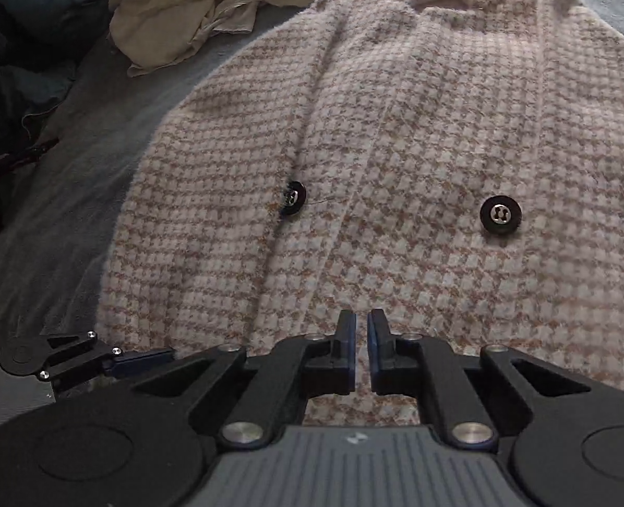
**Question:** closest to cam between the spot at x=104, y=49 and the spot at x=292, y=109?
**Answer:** The spot at x=292, y=109.

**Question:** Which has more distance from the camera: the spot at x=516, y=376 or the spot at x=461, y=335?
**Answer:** The spot at x=461, y=335.

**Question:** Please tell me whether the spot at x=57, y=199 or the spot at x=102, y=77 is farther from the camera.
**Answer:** The spot at x=102, y=77.

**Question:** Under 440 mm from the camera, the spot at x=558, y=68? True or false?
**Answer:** True.

